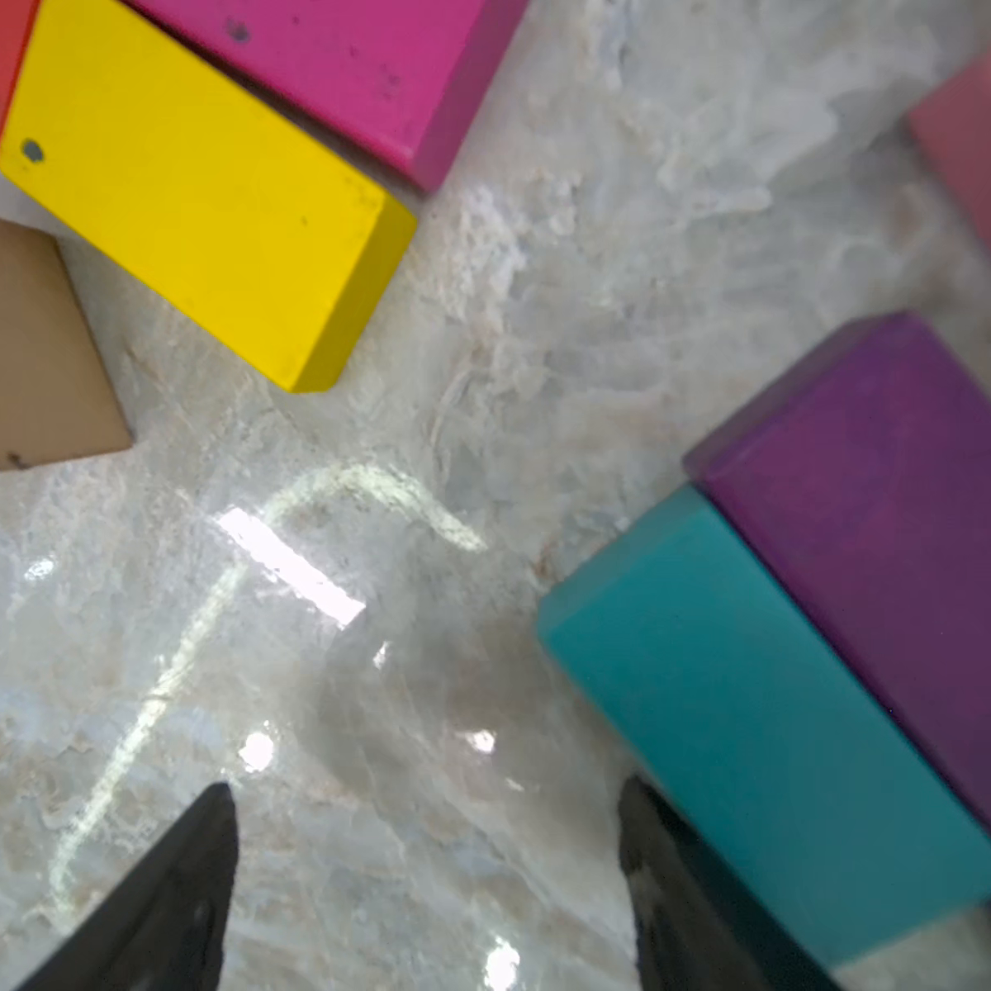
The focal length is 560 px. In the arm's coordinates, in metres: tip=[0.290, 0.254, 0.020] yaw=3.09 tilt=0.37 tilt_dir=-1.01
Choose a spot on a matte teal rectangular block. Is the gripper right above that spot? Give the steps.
Matte teal rectangular block: at (760, 720)
Spot straight below the gripper: (452, 773)
Gap right in the image ≈ 0.046 m
Gap up in the image ≈ 0.026 m
Image right, in the arm's axes = (cos(yaw), sin(yaw)) = (cos(3.09), sin(3.09)) = (-0.999, 0.052)
Image up, in the arm's axes = (-sin(yaw), cos(yaw)) = (-0.052, -0.999)
Move = gap right * image right + gap up * image up = 0.046 * (-0.999, 0.052) + 0.026 * (-0.052, -0.999) = (-0.047, -0.024) m
Goal = tip + move = (0.290, 0.254) + (-0.047, -0.024) = (0.243, 0.230) m
Distance to move = sqrt((-0.047)^2 + (-0.024)^2) = 0.053 m
Lined up (within 0.02 m)? 0.053 >= 0.02, so no
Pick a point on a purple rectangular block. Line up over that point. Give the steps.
Purple rectangular block: at (948, 549)
Spot straight below the gripper: (452, 773)
Gap right in the image ≈ 0.065 m
Gap up in the image ≈ 0.049 m
Image right, in the arm's axes = (cos(yaw), sin(yaw)) = (cos(3.09), sin(3.09)) = (-0.999, 0.052)
Image up, in the arm's axes = (-sin(yaw), cos(yaw)) = (-0.052, -0.999)
Move = gap right * image right + gap up * image up = 0.065 * (-0.999, 0.052) + 0.049 * (-0.052, -0.999) = (-0.067, -0.046) m
Goal = tip + move = (0.290, 0.254) + (-0.067, -0.046) = (0.223, 0.208) m
Distance to move = sqrt((-0.067)^2 + (-0.046)^2) = 0.081 m
Already lined up (within 0.02 m)? 0.081 >= 0.02, so no
